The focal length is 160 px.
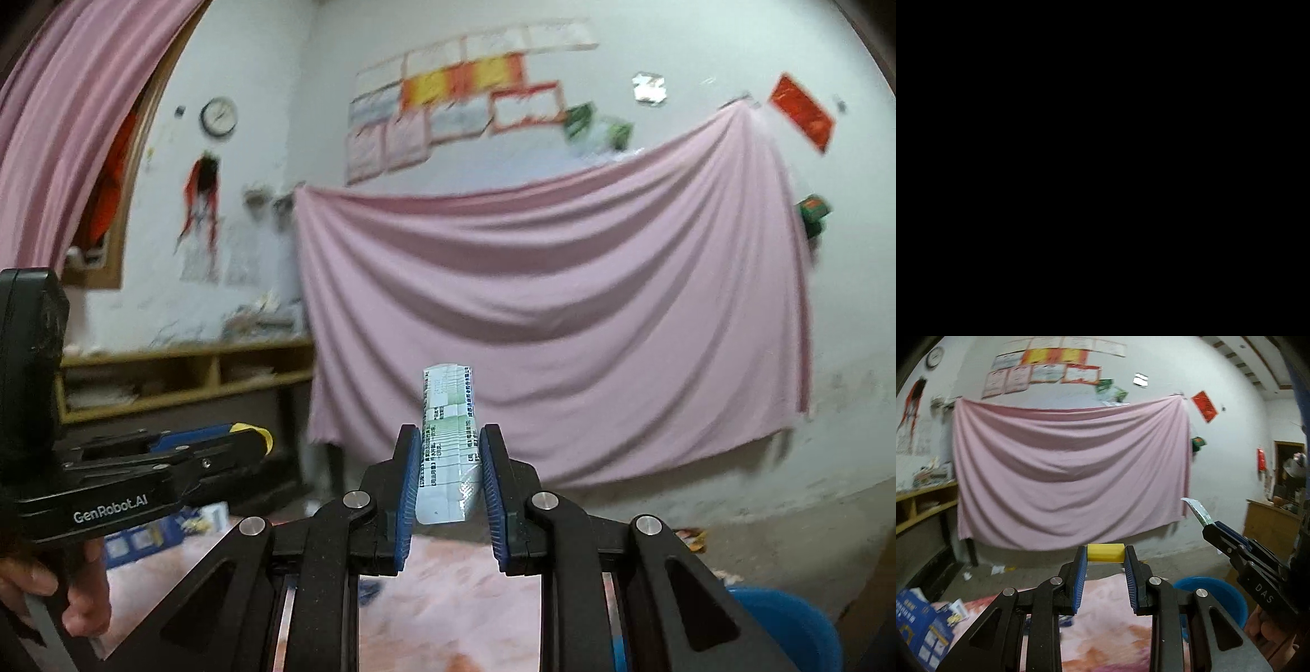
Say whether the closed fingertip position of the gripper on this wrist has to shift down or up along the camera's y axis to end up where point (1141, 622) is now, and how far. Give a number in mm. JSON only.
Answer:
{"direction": "down", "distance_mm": 172}

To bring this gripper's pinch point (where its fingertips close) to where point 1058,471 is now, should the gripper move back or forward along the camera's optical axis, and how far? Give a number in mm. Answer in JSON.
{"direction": "forward", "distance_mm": 802}

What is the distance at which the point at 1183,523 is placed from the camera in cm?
133.9

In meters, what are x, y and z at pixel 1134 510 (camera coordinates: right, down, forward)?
(0.214, 0.001, 1.097)

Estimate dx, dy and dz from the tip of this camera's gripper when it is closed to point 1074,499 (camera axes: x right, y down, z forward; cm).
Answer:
(-18.7, -10.3, 86.8)

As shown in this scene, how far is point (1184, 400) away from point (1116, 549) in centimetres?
151.8

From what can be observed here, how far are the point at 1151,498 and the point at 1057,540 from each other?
711 mm

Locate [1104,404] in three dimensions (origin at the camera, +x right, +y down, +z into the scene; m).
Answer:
(0.002, -0.746, 0.938)

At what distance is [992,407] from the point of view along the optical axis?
69.2cm

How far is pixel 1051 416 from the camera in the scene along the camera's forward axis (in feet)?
2.733

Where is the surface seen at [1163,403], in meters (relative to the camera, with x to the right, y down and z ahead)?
(0.484, -0.858, 1.002)

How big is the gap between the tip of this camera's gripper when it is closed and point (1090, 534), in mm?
919

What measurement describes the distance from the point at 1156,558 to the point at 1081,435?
1.181 m

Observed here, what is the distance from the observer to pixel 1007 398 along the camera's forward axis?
2.467 feet

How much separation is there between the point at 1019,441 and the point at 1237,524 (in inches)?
101.33

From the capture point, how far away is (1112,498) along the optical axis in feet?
3.461

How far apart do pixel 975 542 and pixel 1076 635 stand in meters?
1.197

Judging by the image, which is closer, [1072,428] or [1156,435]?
[1072,428]

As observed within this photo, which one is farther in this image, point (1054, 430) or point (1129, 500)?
point (1129, 500)

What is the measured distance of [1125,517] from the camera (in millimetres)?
1091

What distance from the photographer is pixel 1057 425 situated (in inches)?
33.66

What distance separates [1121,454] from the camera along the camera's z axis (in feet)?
3.327

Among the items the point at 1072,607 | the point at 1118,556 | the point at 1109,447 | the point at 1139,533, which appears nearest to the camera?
the point at 1072,607

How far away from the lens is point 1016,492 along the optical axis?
876 mm

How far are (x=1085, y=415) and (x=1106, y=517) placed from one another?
2.300ft

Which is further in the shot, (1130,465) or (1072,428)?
(1130,465)

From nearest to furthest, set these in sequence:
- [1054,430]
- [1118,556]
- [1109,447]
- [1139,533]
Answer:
[1118,556]
[1054,430]
[1109,447]
[1139,533]
